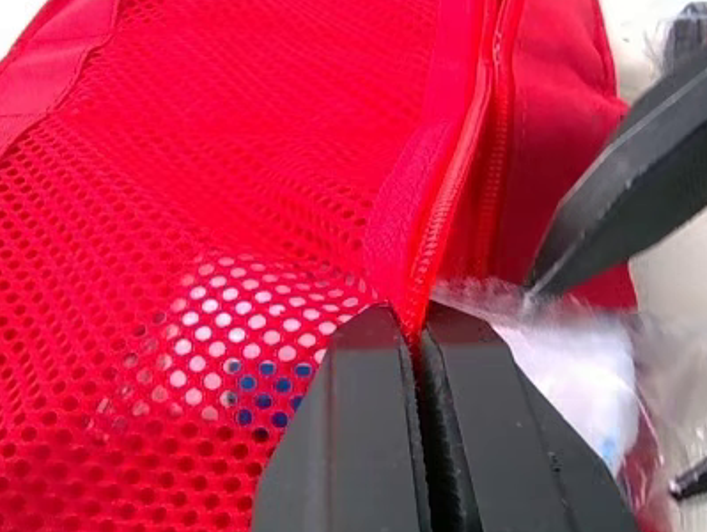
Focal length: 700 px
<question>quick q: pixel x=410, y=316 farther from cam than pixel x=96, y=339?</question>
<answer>No.</answer>
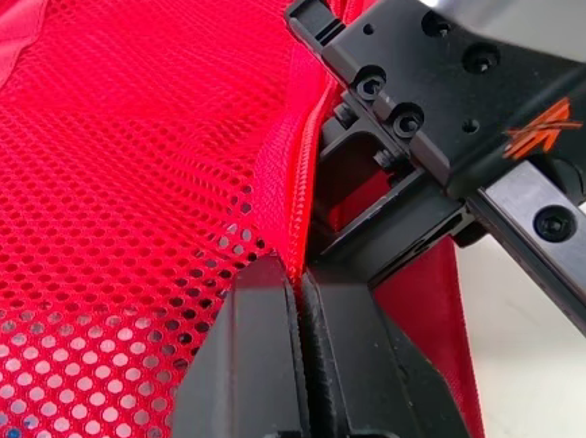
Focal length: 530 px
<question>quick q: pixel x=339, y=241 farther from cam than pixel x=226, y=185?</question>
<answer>No.</answer>
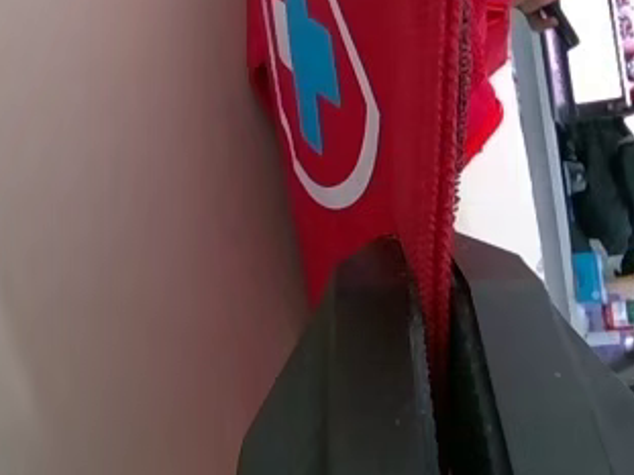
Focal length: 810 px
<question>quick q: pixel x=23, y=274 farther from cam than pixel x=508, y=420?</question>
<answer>Yes.</answer>
